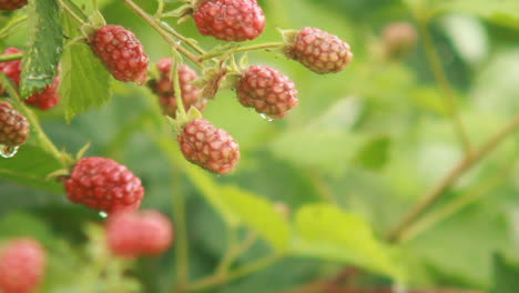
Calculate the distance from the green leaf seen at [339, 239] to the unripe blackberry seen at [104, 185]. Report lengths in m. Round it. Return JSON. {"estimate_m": 0.14}
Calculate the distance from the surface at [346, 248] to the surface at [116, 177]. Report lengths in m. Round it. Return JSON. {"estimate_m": 0.15}
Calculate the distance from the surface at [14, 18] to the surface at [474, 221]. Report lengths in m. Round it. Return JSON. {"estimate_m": 0.28}
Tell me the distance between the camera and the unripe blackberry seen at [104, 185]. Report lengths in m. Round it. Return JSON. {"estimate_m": 0.26}
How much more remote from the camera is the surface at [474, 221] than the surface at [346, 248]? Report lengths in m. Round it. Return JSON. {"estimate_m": 0.10}
